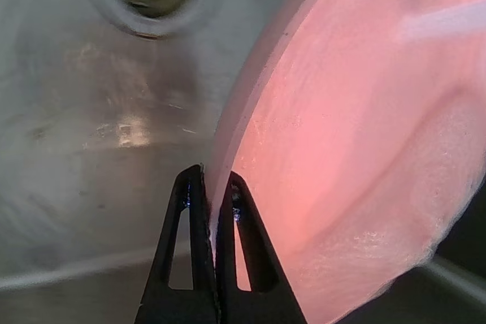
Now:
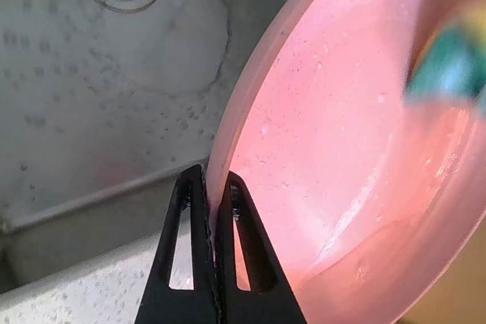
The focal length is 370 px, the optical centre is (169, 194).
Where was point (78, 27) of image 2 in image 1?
[88, 41]
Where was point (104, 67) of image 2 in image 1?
[112, 104]
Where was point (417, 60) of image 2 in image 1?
out of view
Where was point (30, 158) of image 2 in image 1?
out of view
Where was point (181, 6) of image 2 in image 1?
[240, 34]
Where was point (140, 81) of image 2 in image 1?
[156, 130]
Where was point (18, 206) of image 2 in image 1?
out of view
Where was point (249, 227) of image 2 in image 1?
on the gripper
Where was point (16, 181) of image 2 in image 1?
out of view
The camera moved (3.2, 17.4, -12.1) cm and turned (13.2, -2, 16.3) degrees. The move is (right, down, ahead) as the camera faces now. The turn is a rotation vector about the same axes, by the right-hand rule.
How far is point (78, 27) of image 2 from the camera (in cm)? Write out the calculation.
Same point in image 1: (88, 41)
Lens distortion: small
With the camera's turn undone = (88, 41) rotated by (-13.2, 2, -16.3) degrees = (80, 158)
Shift in y = 158 - 27 = 131 px
Pixels from centre = 158 - 194 = -36 px
Depth = (focal length × move down - pixels from centre × move ahead) / shift = (370 × 17.4 - (-36) × (-12.1)) / 131 = (6438 - 435.6) / 131 = 6002.4 / 131 = 45.8 cm
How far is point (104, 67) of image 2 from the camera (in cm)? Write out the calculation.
Same point in image 1: (112, 104)
Lens distortion: small
With the camera's turn undone = (112, 104) rotated by (-13.2, 2, -16.3) degrees = (116, 207)
Shift in y = 207 - 67 = 140 px
Pixels from centre = 207 - 194 = 13 px
Depth = (focal length × move down - pixels from centre × move ahead) / shift = (370 × 17.4 - 13 × (-12.1)) / 140 = (6438 - (-157.3)) / 140 = 6595.3 / 140 = 47.1 cm
